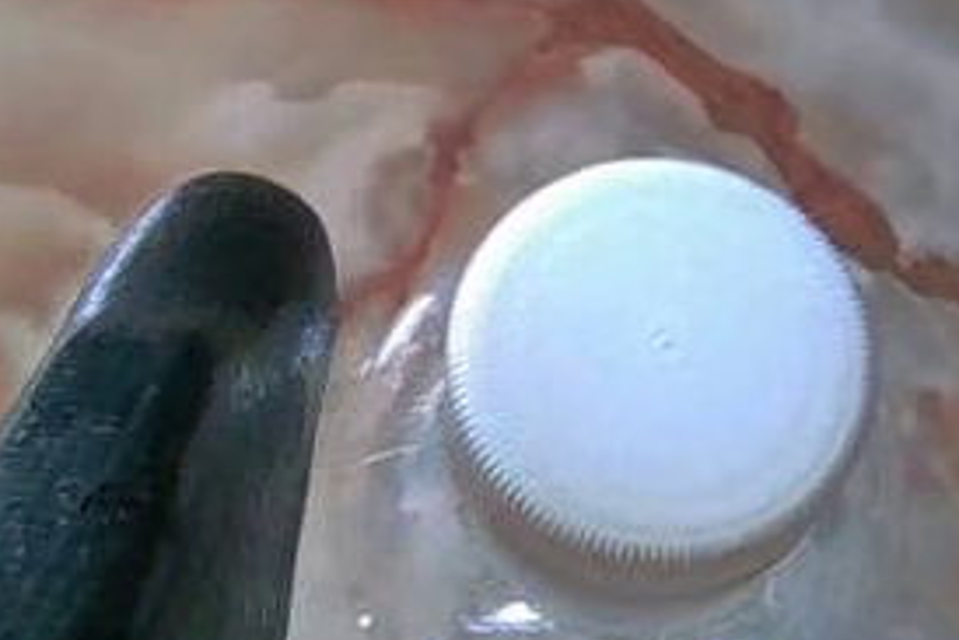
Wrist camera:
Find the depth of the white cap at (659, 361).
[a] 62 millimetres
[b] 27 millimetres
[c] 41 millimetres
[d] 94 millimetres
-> [d] 94 millimetres
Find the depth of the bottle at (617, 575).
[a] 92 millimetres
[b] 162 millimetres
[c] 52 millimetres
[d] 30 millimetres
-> [a] 92 millimetres
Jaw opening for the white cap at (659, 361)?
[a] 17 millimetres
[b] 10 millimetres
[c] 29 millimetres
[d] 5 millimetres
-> [c] 29 millimetres
